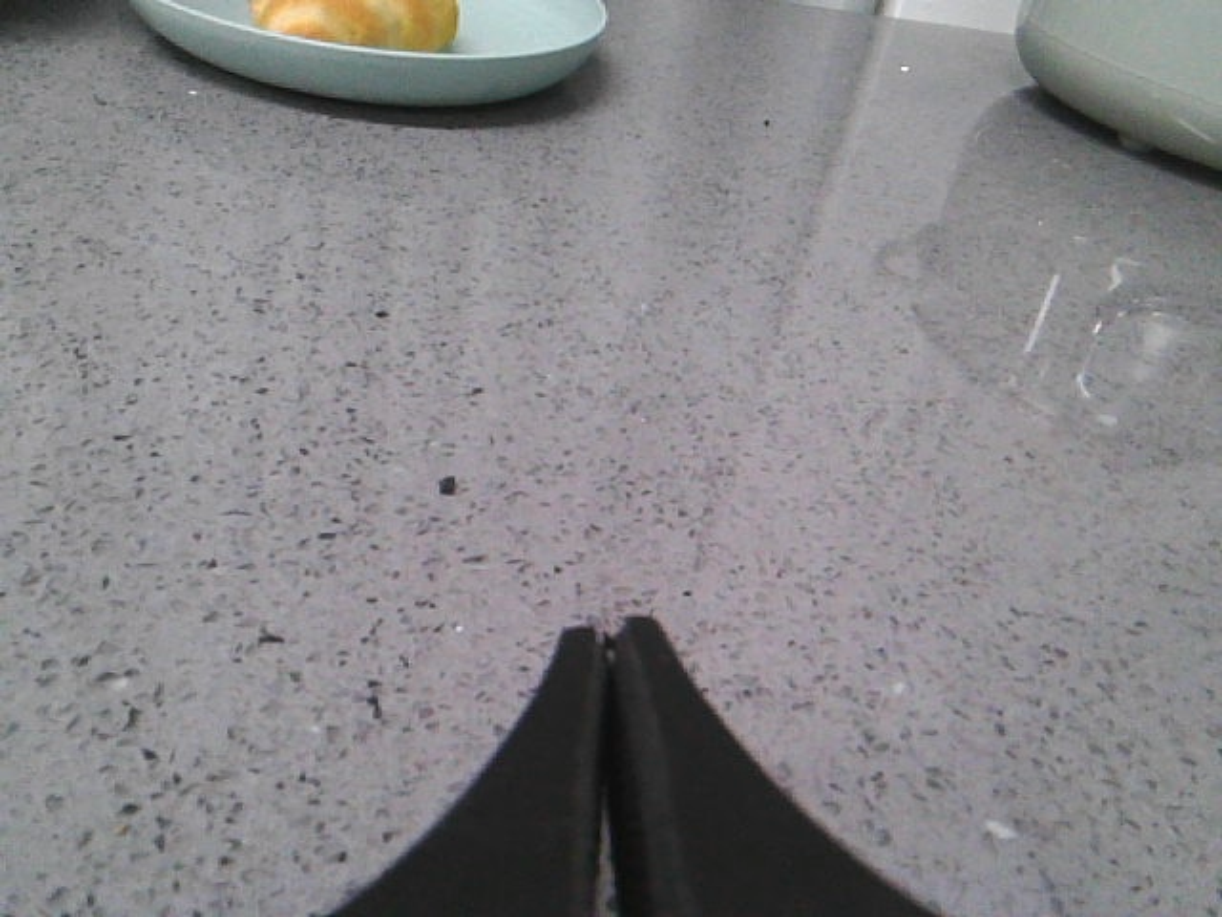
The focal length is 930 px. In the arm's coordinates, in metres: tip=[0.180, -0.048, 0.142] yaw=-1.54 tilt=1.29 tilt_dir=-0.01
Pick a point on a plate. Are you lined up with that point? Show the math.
Plate: pixel (489, 56)
Spot straight below the gripper: (593, 854)
Gap right in the picture ~ -0.041 m
Gap up in the picture ~ 0.292 m
Picture right, in the arm's axes = (cos(yaw), sin(yaw)) = (cos(-1.54), sin(-1.54)) = (0.031, -1.000)
Picture up, in the arm's axes = (-sin(yaw), cos(yaw)) = (1.000, 0.031)
Move = gap right * picture right + gap up * picture up = -0.041 * (0.031, -1.000) + 0.292 * (1.000, 0.031) = (0.291, 0.050) m
Goal = tip + move = (0.180, -0.048) + (0.291, 0.050) = (0.471, 0.002) m
Distance to move = sqrt(0.291**2 + 0.050**2) = 0.295 m
Lined up (within 0.02 m)? 0.295 >= 0.02, so no
